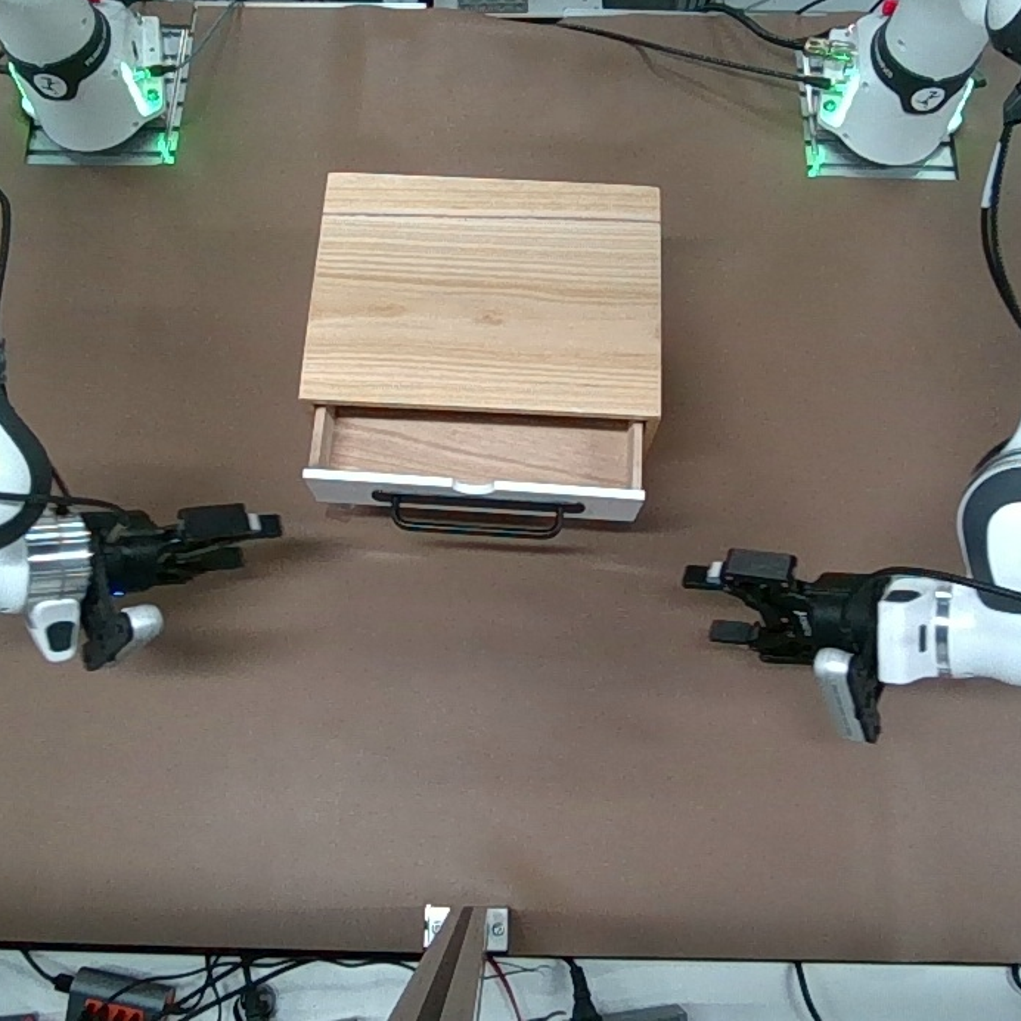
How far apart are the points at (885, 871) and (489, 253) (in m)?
0.745
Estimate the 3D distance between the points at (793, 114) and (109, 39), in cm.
88.5
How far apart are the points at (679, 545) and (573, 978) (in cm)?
46.4
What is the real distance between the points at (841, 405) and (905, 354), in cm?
10.7
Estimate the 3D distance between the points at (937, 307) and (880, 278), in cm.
7.7
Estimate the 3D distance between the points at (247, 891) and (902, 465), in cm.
86.3
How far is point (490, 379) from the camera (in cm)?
92.6
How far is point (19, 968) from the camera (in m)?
0.963
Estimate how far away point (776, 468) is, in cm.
112.6
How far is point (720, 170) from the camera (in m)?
1.257
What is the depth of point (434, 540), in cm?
110.0
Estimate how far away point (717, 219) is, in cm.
123.5
